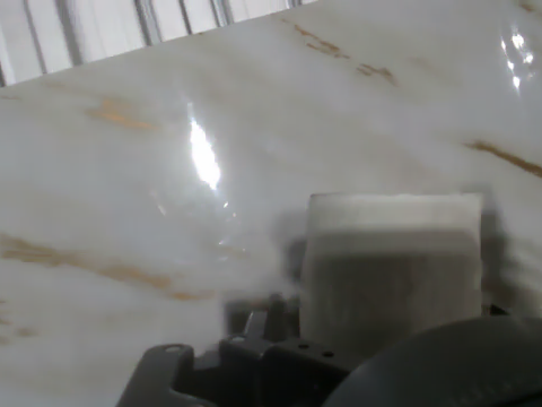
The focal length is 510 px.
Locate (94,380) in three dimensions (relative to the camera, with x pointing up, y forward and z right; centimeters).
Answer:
(-10.7, 31.7, -10.7)

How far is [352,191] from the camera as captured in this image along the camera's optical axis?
326 mm

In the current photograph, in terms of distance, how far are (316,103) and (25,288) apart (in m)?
0.210

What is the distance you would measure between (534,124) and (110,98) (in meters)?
0.273

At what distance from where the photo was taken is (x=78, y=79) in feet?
1.037

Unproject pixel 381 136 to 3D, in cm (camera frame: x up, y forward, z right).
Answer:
(4.3, 32.6, 7.1)

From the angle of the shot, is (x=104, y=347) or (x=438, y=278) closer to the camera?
(x=438, y=278)

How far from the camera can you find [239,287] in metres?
0.322

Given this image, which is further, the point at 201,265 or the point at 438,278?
the point at 201,265

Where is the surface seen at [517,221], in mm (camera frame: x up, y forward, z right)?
(-12, 332, 163)

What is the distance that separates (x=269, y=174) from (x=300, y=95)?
54mm

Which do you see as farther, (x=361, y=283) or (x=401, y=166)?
(x=401, y=166)

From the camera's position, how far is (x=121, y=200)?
317mm

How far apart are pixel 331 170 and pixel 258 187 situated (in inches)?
1.90

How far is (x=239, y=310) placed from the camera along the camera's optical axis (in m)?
0.322

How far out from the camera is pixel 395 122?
327mm

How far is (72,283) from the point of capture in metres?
0.316

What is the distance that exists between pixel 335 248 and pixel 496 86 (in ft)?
0.571

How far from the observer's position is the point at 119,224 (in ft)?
1.041

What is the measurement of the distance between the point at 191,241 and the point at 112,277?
5.2 cm

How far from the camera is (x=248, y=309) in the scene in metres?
0.322
